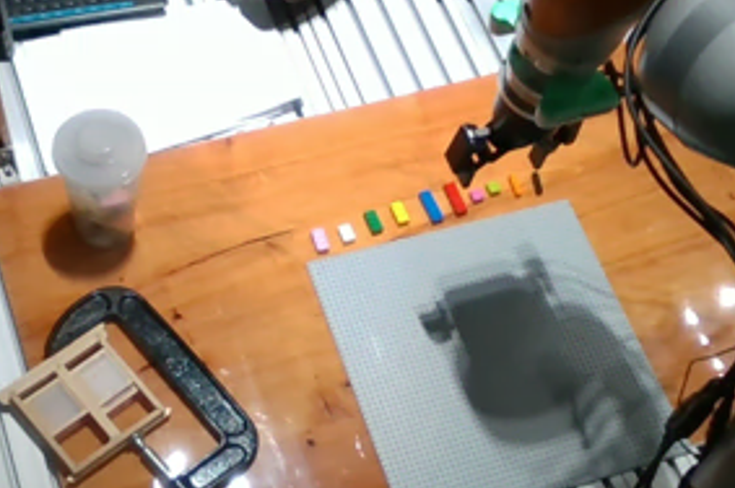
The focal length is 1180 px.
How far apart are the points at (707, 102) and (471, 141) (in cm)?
40.8
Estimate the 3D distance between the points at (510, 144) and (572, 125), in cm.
7.7
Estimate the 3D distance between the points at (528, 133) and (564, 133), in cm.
11.4
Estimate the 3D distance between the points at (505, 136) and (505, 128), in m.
0.020
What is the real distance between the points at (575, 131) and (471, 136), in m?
0.130
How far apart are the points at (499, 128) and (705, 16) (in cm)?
39.0
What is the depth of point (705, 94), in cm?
84.1
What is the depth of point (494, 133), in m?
1.237
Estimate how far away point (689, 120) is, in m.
0.861
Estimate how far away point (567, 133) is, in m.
1.304
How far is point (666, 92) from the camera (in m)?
0.878
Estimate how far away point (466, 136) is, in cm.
123.8
